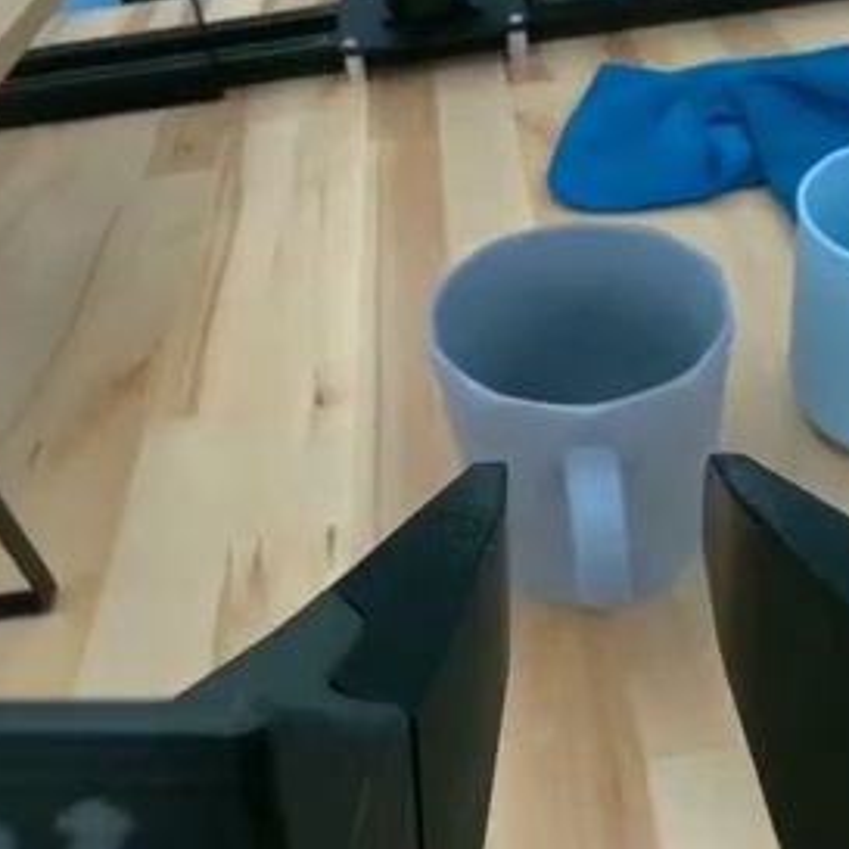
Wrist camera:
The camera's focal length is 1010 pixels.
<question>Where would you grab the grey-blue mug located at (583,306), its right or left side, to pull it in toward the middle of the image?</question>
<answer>Left</answer>
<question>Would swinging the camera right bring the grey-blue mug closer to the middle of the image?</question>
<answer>Yes</answer>
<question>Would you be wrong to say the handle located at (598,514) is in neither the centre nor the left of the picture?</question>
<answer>No</answer>
